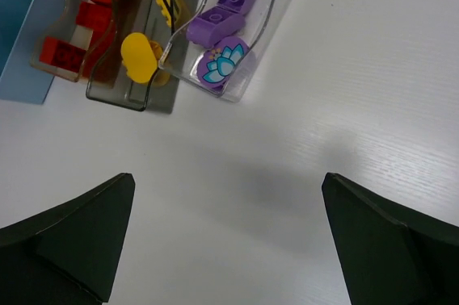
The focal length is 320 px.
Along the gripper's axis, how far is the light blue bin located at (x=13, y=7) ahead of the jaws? about 32.7 centimeters
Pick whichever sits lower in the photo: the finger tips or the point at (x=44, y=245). the point at (x=44, y=245)
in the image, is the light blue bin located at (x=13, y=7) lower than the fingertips no
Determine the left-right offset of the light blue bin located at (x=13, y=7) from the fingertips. 29.0 centimeters to the left
